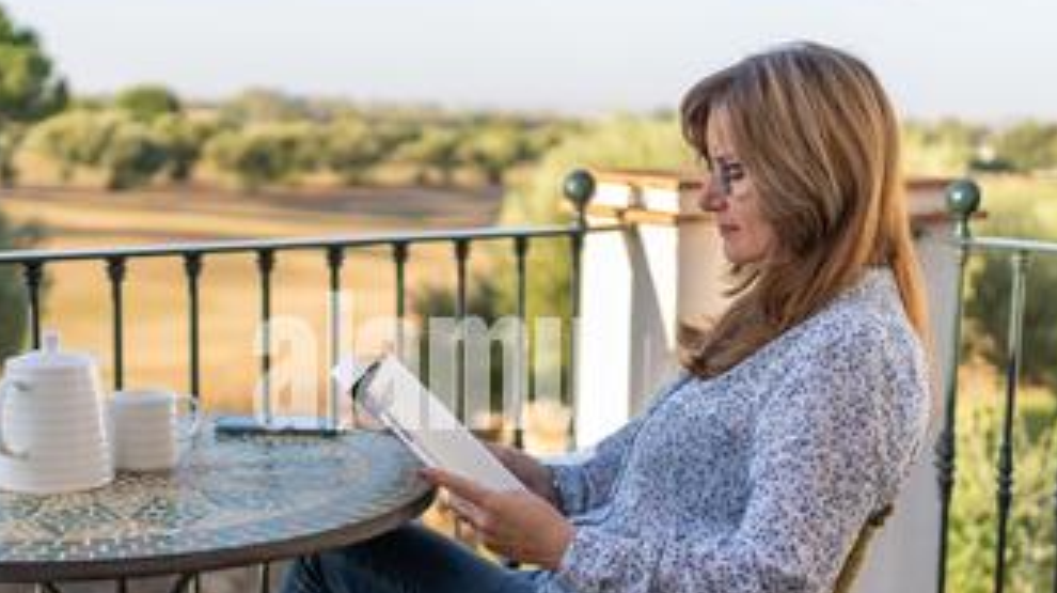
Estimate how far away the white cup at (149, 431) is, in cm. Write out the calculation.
Opposite edges: (107, 419), (202, 419)
Real size ≈ 11.6 cm
Size in pixels = 202 - 107 = 95 px
Focal length ≈ 1570 px
Distance from the camera = focal length * real size / size in pixels = 1570 * 11.6 / 95 = 191.7 cm
